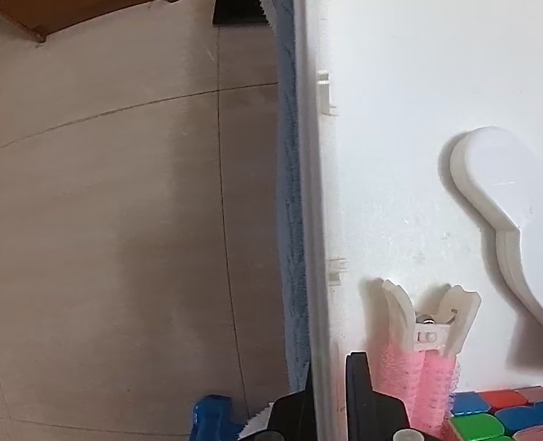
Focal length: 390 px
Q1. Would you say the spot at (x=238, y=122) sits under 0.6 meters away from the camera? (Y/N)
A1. N

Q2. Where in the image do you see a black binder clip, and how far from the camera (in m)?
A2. No black binder clip in this image

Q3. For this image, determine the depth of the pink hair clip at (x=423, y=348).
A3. Around 0.136 meters

